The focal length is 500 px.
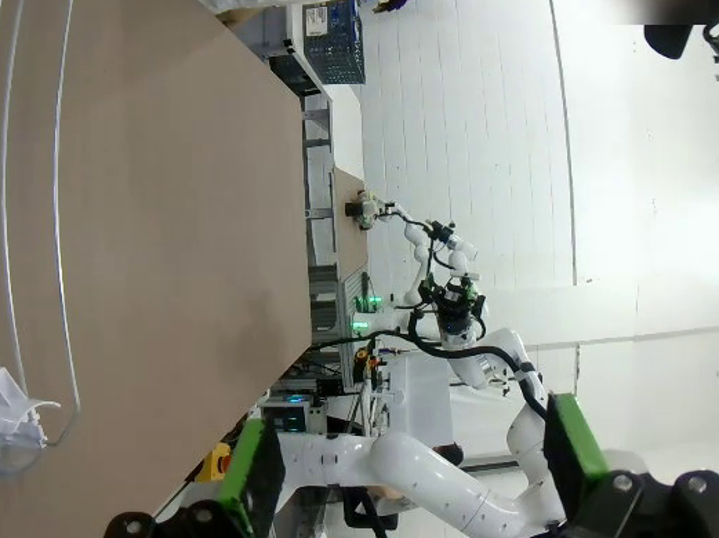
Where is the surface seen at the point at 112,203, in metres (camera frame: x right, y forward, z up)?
(-0.232, 0.427, 0.061)

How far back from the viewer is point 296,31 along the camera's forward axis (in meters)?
1.233

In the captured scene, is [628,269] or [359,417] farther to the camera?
[628,269]

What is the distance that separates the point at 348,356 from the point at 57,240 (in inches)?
105.93

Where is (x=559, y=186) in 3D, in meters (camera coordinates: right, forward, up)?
(1.774, 4.159, 0.742)

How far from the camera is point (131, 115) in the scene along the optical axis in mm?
454

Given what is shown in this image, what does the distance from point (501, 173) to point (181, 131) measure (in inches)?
158.23

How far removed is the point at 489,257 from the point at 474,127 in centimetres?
117.5

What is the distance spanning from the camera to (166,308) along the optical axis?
525 mm

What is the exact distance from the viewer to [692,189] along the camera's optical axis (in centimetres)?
385.0

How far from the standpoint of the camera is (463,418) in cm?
413.2

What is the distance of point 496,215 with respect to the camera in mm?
4290

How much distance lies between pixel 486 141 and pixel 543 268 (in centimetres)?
124.8

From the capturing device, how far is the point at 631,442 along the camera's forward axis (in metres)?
3.988

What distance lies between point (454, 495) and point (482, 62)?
4.136m

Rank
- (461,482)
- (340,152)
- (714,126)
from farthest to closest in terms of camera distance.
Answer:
(714,126) → (340,152) → (461,482)

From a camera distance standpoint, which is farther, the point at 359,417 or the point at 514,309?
the point at 514,309

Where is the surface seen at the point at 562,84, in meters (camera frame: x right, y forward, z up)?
(1.817, 4.069, 1.693)

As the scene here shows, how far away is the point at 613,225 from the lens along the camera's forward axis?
13.376 feet

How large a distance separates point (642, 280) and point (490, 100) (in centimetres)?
215.1

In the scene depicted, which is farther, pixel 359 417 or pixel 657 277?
pixel 657 277

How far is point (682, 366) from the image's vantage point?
3.888m

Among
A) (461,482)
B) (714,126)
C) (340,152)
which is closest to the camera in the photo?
(461,482)
